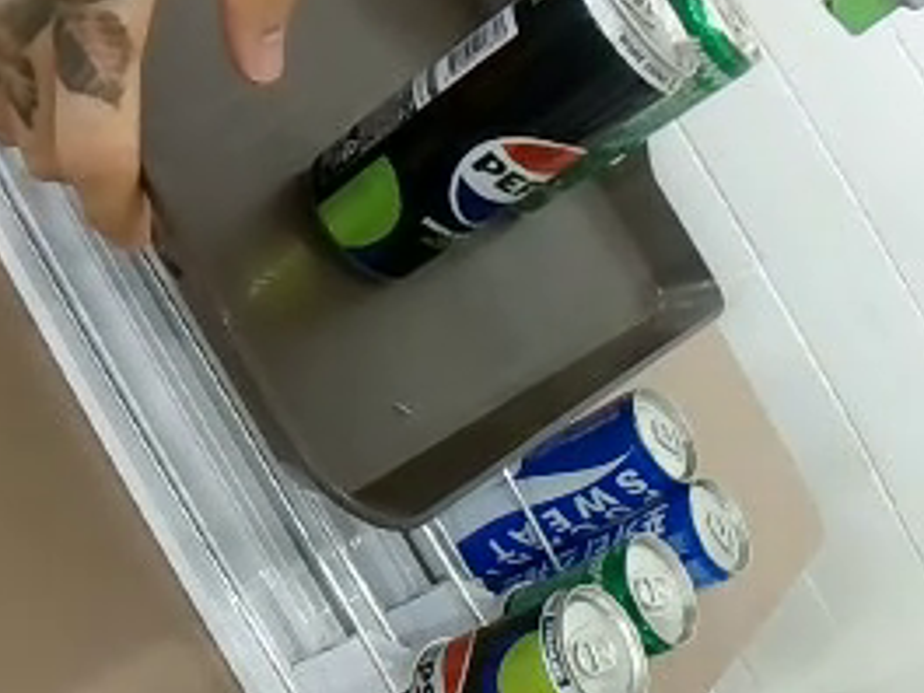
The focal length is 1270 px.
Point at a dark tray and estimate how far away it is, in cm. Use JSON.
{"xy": [411, 386], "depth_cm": 48.6}
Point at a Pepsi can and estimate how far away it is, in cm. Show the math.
Pixel: (474, 141)
Edges: (449, 55), (552, 187)
Span in the image = √((552 − 449)² + (187 − 55)²) = 167 px
Real span ≈ 6.2 cm
Depth = focal length × real span / span in the image = 1270 × 6.2 / 167 = 47.1 cm
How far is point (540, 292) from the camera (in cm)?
58.3
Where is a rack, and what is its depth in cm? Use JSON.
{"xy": [316, 603], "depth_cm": 56.9}
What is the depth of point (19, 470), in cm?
49.4
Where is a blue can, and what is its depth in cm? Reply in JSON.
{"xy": [621, 463], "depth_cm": 58.0}
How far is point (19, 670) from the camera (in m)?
0.456
